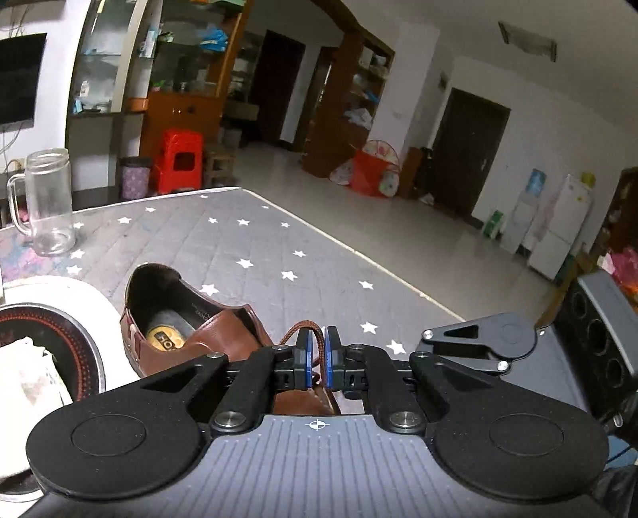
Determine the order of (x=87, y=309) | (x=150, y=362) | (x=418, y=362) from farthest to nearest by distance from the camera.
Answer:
(x=87, y=309) > (x=150, y=362) > (x=418, y=362)

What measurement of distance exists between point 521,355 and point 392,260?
84.68 inches

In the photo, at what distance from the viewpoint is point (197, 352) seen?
0.527 ft

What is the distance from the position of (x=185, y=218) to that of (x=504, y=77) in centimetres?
477.8

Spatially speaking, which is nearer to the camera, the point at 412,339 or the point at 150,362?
the point at 150,362

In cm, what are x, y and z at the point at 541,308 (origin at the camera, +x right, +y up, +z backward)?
(227.3, -47.7, -236.7)

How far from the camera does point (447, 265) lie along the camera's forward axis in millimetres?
2526

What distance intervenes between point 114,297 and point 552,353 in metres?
0.416

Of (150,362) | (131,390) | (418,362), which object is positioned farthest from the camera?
(150,362)

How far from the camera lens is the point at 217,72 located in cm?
206.6

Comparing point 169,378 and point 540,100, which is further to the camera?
point 540,100

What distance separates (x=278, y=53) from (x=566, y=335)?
15.938ft

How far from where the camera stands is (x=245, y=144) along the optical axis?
4200 mm

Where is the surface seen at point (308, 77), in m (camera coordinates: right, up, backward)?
(-0.136, 2.945, -4.140)

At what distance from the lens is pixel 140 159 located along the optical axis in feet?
5.772

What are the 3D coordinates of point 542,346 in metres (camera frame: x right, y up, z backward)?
(0.155, -0.059, -0.155)

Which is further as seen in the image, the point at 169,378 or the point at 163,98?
the point at 163,98

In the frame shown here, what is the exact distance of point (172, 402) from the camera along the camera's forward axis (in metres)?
0.061

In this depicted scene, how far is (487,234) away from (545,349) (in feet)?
14.640

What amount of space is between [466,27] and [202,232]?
428.0 centimetres

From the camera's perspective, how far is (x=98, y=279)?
0.965 feet

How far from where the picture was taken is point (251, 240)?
48.6 cm

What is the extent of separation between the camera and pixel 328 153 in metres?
3.739
